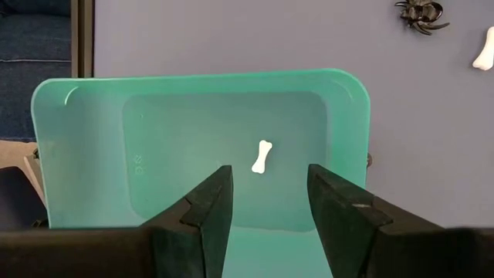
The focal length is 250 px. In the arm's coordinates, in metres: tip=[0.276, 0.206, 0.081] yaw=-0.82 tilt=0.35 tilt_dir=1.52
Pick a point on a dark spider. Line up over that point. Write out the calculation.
Dark spider: at (415, 14)
Where the gripper would land: (286, 151)
Offset right in the picture ≈ 0.078 m
Offset up in the picture ≈ 0.091 m
Picture right, in the arm's axes = (cos(yaw), sin(yaw)) = (cos(-0.82), sin(-0.82)) = (0.682, -0.731)
Picture up, in the arm's axes = (-sin(yaw), cos(yaw)) = (0.731, 0.682)
Move = offset right * picture right + offset up * picture up = 0.078 * (0.682, -0.731) + 0.091 * (0.731, 0.682) = (0.120, 0.005) m
New position = tip + move = (0.276, 0.206) + (0.120, 0.005) = (0.396, 0.211) m
Length of the move = sqrt(0.120^2 + 0.005^2) = 0.120 m
Lined up already (within 0.02 m)? 0.120 >= 0.02, so no
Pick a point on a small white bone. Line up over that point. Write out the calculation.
Small white bone: at (265, 145)
Where the gripper would land: (286, 151)
Offset right in the picture ≈ -0.016 m
Offset up in the picture ≈ 0.004 m
Picture right, in the arm's axes = (cos(yaw), sin(yaw)) = (cos(-0.82), sin(-0.82)) = (0.682, -0.731)
Picture up, in the arm's axes = (-sin(yaw), cos(yaw)) = (0.731, 0.682)
Move = offset right * picture right + offset up * picture up = -0.016 * (0.682, -0.731) + 0.004 * (0.731, 0.682) = (-0.008, 0.014) m
New position = tip + move = (0.276, 0.206) + (-0.008, 0.014) = (0.268, 0.220) m
Length of the move = sqrt((-0.008)^2 + 0.014^2) = 0.016 m
Lined up already (within 0.02 m)? 0.016 < 0.02, so yes
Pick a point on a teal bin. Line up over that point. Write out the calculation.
Teal bin: at (137, 134)
Where the gripper would land: (286, 151)
Offset right in the picture ≈ -0.125 m
Offset up in the picture ≈ 0.010 m
Picture right, in the arm's axes = (cos(yaw), sin(yaw)) = (cos(-0.82), sin(-0.82)) = (0.682, -0.731)
Picture up, in the arm's axes = (-sin(yaw), cos(yaw)) = (0.731, 0.682)
Move = offset right * picture right + offset up * picture up = -0.125 * (0.682, -0.731) + 0.010 * (0.731, 0.682) = (-0.078, 0.098) m
New position = tip + move = (0.276, 0.206) + (-0.078, 0.098) = (0.198, 0.304) m
Length of the move = sqrt((-0.078)^2 + 0.098^2) = 0.125 m
Lined up already (within 0.02 m)? 0.125 >= 0.02, so no
